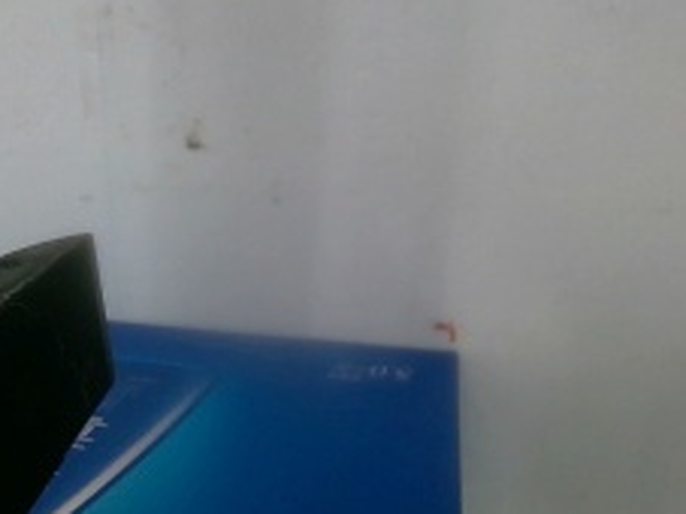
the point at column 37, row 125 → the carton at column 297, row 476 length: 19.7 cm.
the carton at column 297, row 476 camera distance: 20.0 cm.
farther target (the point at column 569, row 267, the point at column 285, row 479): The point at column 569, row 267.
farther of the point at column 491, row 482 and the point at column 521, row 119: The point at column 491, row 482.
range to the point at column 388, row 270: 28.4 cm.
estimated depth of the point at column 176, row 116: 28.1 cm.
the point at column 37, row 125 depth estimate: 29.2 cm.
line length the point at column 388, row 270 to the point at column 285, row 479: 11.1 cm.
